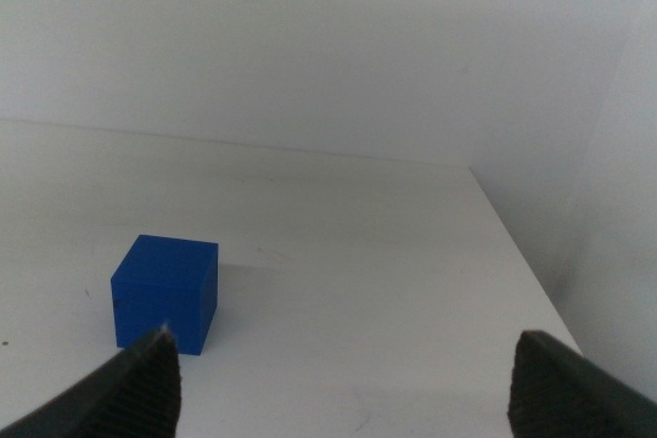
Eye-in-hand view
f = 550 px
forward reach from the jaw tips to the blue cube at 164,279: 18.5 centimeters
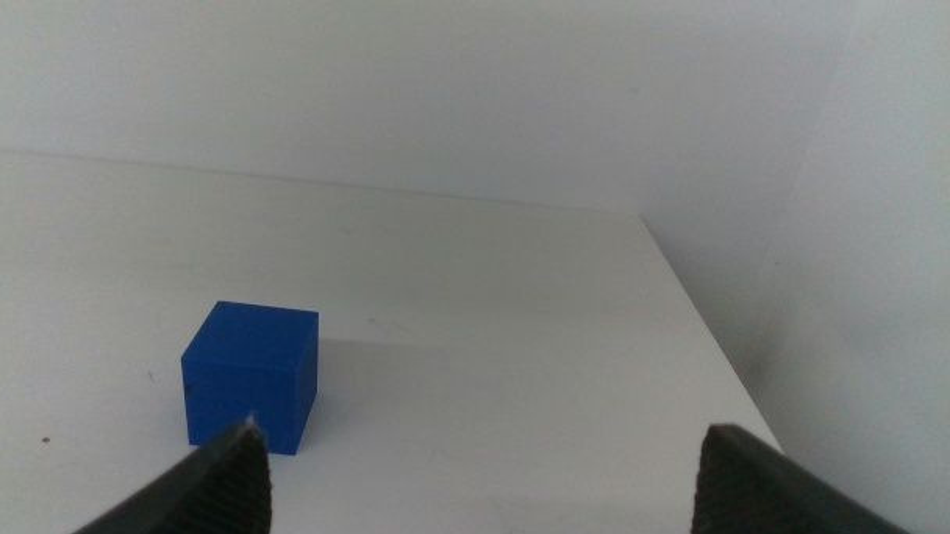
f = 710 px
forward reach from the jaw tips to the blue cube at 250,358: 18.6 centimeters
